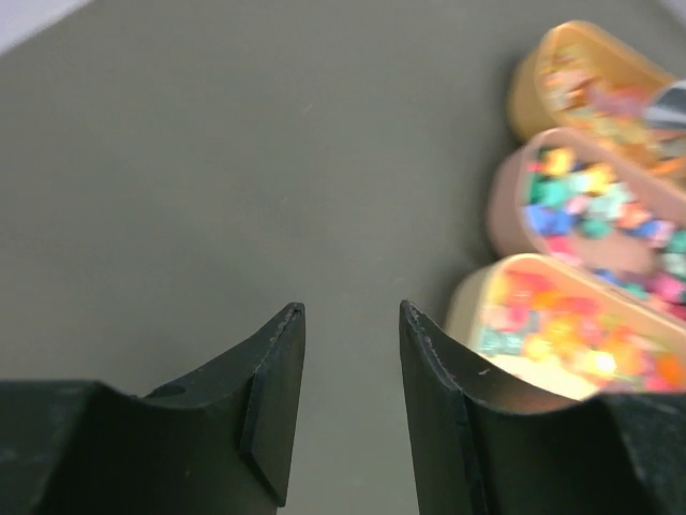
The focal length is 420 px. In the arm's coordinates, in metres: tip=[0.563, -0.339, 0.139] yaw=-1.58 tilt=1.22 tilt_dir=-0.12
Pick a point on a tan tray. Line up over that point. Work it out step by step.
Tan tray: at (465, 313)
Going straight down, the gripper lands at: (303, 345)
Error right in the picture ≈ 0.091 m
Error up in the picture ≈ 0.019 m
Picture right, in the arm's axes = (cos(yaw), sin(yaw)) = (cos(-1.58), sin(-1.58)) = (-0.009, -1.000)
Picture up, in the arm's axes = (-sin(yaw), cos(yaw)) = (1.000, -0.009)
Move = error right × picture right + error up × picture up = 0.091 × (-0.009, -1.000) + 0.019 × (1.000, -0.009) = (0.018, -0.091) m
Target = tip + move = (0.563, -0.339) + (0.018, -0.091) = (0.581, -0.430) m
Distance to move = √(0.018² + (-0.091)²) = 0.093 m
Already lined up (within 0.02 m)? 0.093 ≥ 0.02, so no
